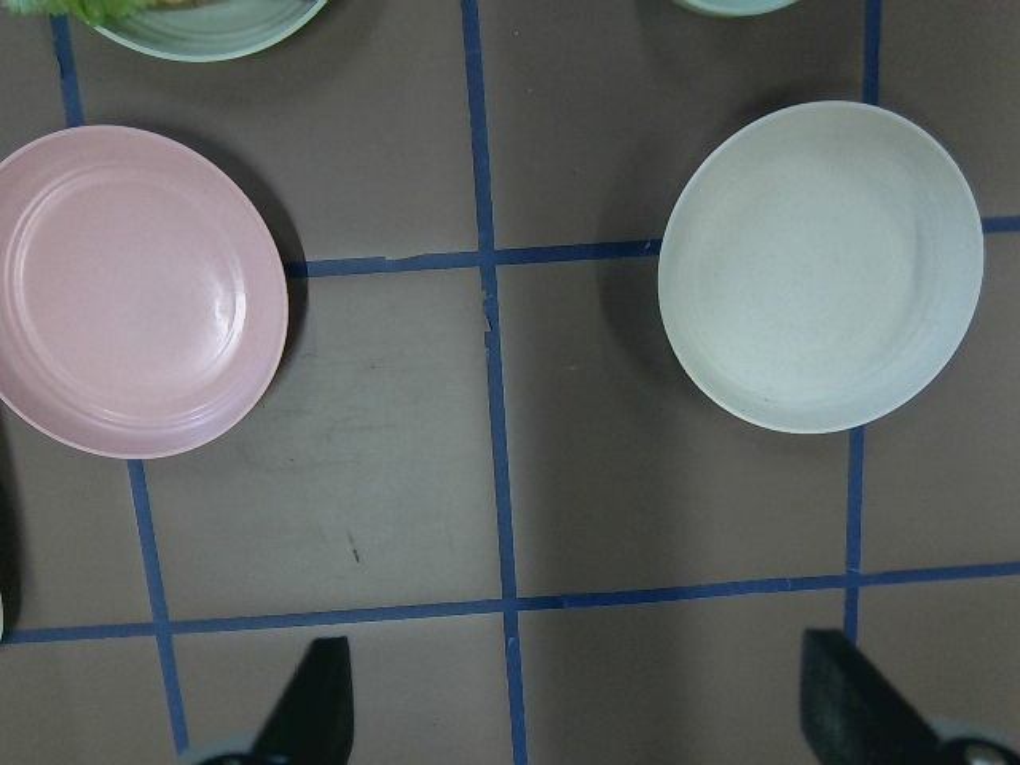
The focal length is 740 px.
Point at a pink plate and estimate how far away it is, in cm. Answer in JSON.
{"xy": [144, 287], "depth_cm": 46.3}
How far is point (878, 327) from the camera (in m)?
0.477
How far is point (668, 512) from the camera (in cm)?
50.6
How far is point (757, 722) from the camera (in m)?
0.541
